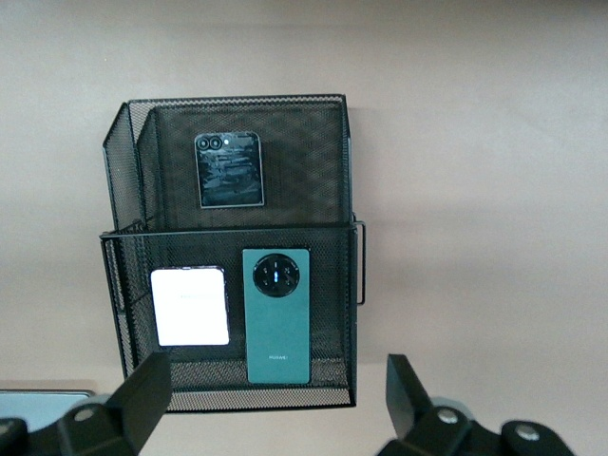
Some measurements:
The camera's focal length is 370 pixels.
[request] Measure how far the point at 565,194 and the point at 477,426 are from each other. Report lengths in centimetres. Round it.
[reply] The 3D distance between the point at 565,194 and the point at 477,426 comes to 51 cm.
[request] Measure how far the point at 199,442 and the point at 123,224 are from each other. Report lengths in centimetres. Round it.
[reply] The 3D distance between the point at 199,442 and the point at 123,224 comes to 39 cm.
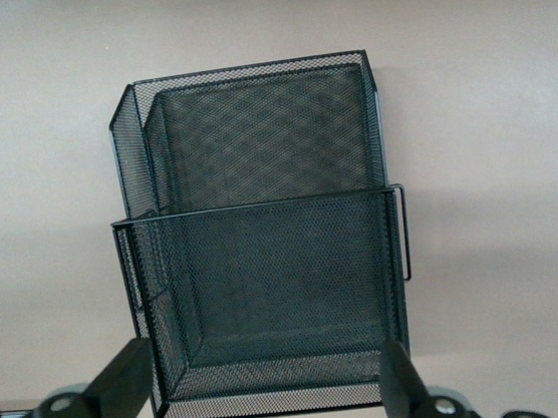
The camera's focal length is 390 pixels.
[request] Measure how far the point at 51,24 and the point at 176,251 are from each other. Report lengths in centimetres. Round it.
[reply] The 3D distance between the point at 51,24 and the point at 176,251 comes to 31 cm.
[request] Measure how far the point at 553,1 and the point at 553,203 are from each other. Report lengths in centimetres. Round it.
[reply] The 3D distance between the point at 553,1 and the point at 553,203 comes to 23 cm.
